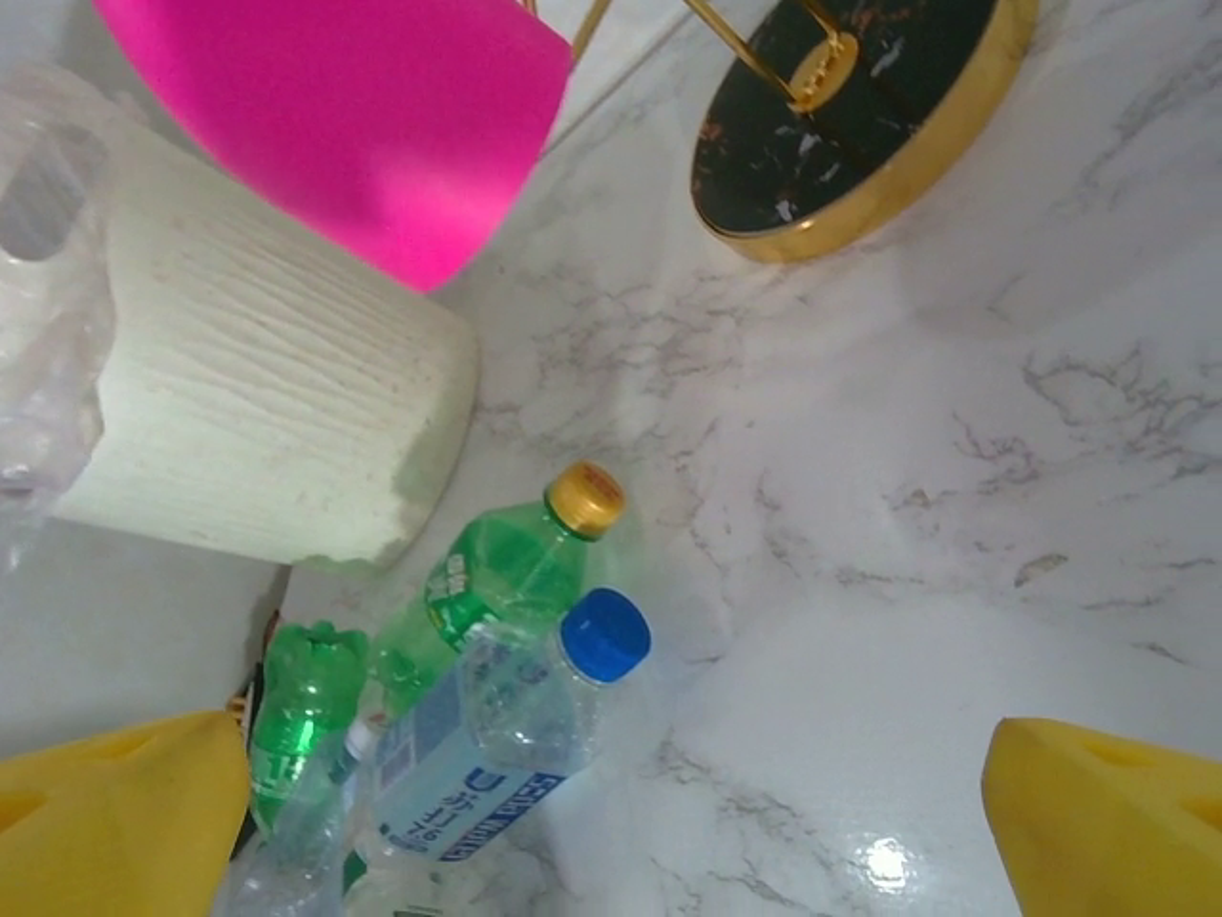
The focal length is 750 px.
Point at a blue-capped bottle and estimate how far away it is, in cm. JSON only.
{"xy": [506, 726], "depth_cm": 27.3}
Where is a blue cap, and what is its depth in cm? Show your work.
Position in the image: (604, 631)
Edges: (574, 666), (635, 605)
Apparent size = √((635 - 574)² + (666 - 605)²) = 86 px
True size ≈ 3.1 cm
Distance = focal length × true size / apparent size = 750 × 3.1 / 86 = 27.0 cm
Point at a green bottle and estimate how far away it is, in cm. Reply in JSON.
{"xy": [516, 564], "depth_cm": 31.6}
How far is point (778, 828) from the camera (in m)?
0.23
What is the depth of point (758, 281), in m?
0.33
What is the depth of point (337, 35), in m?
0.16
